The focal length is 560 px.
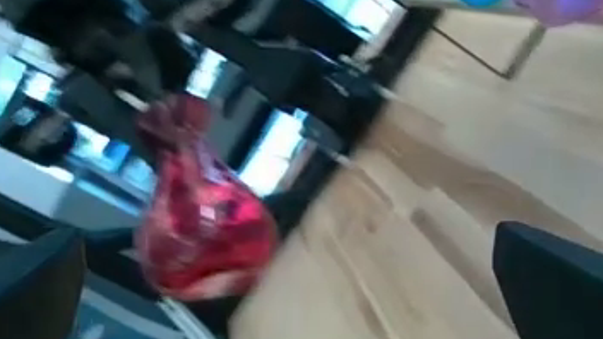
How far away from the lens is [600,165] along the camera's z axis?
42.4 cm

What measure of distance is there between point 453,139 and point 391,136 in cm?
12.2

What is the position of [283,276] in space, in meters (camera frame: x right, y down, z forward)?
(-0.027, 0.148, 0.778)

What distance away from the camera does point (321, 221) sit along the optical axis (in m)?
0.76

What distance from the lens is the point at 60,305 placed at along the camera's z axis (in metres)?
0.09

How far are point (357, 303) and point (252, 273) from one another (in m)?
0.35

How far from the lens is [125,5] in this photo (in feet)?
1.08

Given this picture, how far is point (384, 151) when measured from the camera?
0.71 metres

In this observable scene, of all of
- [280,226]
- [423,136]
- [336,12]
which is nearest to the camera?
[423,136]

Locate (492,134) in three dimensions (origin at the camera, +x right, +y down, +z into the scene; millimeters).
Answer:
(177, -33, 543)

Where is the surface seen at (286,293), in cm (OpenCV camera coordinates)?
(-2.1, 16.4, 74.4)

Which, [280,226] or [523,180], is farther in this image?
[280,226]

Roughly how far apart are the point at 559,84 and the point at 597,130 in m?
0.07

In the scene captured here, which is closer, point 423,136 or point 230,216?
point 230,216

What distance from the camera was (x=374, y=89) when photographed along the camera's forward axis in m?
0.77

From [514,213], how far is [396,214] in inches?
6.33

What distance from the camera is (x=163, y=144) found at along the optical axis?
0.986ft

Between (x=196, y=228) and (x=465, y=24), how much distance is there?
0.54m

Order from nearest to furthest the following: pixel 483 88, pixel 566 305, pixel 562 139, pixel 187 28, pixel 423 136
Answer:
pixel 566 305 → pixel 187 28 → pixel 562 139 → pixel 483 88 → pixel 423 136

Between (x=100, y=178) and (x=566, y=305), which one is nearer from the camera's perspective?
(x=566, y=305)

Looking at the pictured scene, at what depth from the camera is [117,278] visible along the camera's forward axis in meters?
0.79

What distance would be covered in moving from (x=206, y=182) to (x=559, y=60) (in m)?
0.38

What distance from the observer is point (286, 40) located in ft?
3.82
